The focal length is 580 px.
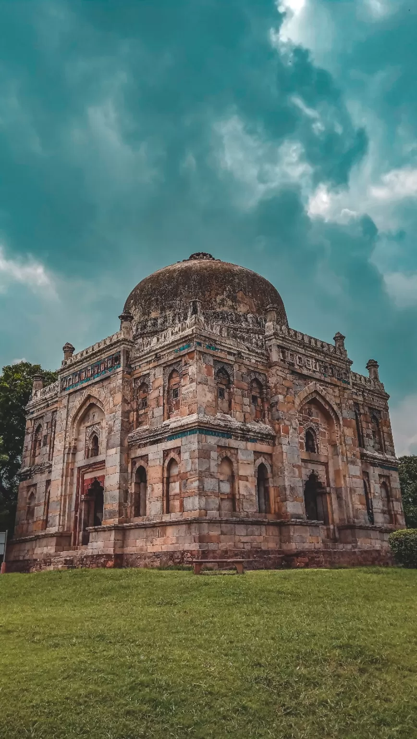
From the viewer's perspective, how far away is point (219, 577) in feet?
43.6

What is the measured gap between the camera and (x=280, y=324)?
22.6m

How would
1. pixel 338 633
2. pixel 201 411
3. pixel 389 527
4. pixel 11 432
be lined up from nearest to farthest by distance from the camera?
1. pixel 338 633
2. pixel 201 411
3. pixel 389 527
4. pixel 11 432

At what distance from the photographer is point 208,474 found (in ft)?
53.6

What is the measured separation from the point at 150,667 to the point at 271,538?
399 inches

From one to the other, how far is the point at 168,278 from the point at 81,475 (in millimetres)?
8598

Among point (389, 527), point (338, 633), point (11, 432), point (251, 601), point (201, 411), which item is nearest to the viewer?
point (338, 633)

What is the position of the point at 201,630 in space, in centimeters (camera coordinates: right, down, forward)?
(-11, 412, 917)

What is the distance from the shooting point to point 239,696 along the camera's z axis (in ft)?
23.1

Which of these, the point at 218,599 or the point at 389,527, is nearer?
the point at 218,599

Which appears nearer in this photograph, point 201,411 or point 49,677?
point 49,677

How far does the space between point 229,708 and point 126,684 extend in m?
1.31

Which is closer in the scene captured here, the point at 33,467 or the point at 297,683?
the point at 297,683

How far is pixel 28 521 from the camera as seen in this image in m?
23.4

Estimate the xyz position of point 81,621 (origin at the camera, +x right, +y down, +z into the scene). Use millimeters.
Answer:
(-2168, 4316, 9922)

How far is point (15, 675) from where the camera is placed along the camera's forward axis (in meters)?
7.39

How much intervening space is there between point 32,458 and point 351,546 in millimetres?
13288

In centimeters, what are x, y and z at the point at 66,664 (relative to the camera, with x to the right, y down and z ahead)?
(-189, 393, 773)

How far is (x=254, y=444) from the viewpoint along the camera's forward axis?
1797 centimetres

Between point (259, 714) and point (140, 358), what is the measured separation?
1385 centimetres

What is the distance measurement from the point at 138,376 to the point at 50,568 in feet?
22.4

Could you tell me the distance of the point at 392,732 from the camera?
6.52m

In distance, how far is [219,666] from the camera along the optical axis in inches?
304
